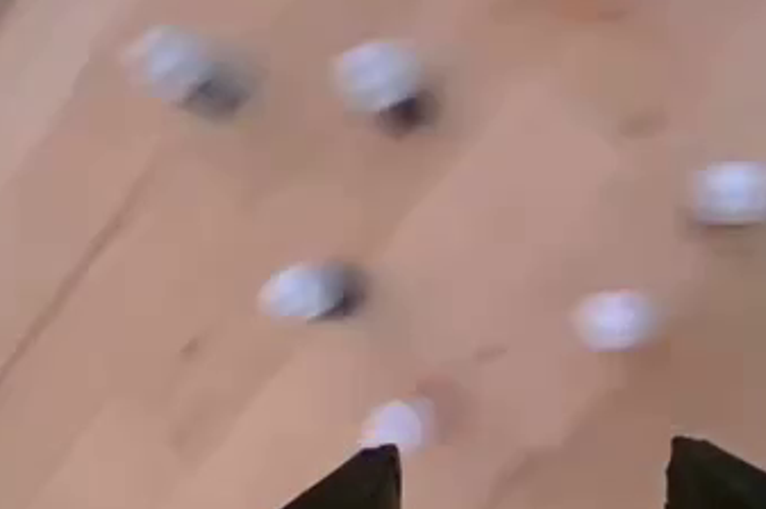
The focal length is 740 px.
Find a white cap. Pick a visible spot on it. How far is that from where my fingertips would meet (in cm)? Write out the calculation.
Where the fingertips would meet: pixel (526, 461), depth ≈ 11.0 cm
White cap: pixel (737, 187), depth ≈ 23.5 cm
Forward = object depth − fingertip depth = 23.5 − 11.0 = 12.5 cm
Right of the fingertips ≈ 7.9 cm
Down from the fingertips ≈ -6.5 cm
Distance = √(forward² + right² + down²) = √(12.5² + 7.9² + (-6.5)²) = 16.2 cm
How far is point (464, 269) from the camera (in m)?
0.25
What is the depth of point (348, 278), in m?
0.26
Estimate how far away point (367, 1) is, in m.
0.26
